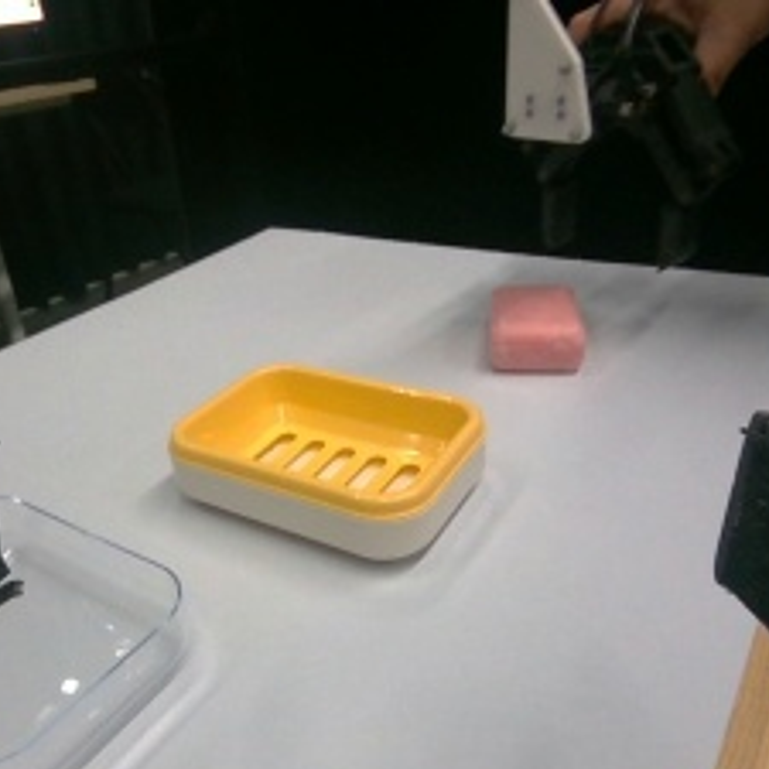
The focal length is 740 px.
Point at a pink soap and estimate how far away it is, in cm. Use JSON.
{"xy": [534, 326], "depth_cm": 43.0}
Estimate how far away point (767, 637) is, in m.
0.25
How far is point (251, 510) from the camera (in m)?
0.32
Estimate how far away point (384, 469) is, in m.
0.35
